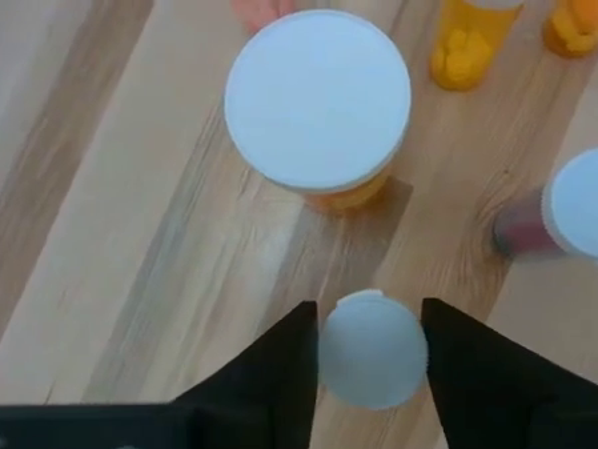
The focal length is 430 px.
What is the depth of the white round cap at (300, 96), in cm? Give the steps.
Actual size ≈ 4.5 cm
Edges: (228, 82), (408, 118)
Apparent size = √((408 - 228)² + (118 - 82)²) = 184 px
Depth = focal length · actual size / apparent size = 430 · 4.5 / 184 = 10.5 cm
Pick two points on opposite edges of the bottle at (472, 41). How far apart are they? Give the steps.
Actual size ≈ 2.0 cm
Edges: (439, 34), (498, 48)
Apparent size = √((498 - 439)² + (48 - 34)²) = 61 px
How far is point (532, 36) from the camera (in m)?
0.165
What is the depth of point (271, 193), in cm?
17.1
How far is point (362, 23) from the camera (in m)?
0.105
